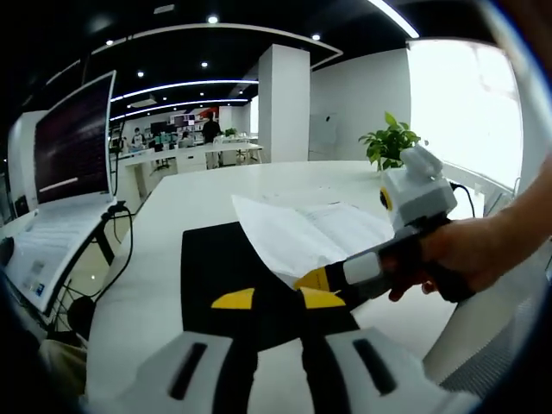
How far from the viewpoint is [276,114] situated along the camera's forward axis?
267.0 centimetres

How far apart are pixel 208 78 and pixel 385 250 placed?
18.379 feet

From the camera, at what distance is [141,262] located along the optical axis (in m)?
0.280

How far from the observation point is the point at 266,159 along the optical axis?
3.068m

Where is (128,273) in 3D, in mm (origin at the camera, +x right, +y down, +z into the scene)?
(-288, 130, 244)

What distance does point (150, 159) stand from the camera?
76.93 inches

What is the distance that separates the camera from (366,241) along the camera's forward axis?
0.344 m

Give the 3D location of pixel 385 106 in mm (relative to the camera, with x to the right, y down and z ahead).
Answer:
(1658, -1538, 2113)

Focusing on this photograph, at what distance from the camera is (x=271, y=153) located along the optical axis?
2902 millimetres

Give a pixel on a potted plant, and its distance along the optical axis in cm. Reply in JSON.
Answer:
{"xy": [392, 142], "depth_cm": 78.4}

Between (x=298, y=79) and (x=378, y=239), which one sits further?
(x=298, y=79)

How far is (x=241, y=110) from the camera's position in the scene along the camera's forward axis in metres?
6.249

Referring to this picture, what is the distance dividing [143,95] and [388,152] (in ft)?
21.133

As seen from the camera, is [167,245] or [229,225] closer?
[167,245]

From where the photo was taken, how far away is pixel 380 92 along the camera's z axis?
6.931 ft

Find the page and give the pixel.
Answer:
[289, 236]

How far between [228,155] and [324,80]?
3.176 metres

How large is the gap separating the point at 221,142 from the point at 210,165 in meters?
1.558

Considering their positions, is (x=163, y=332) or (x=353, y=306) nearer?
(x=163, y=332)
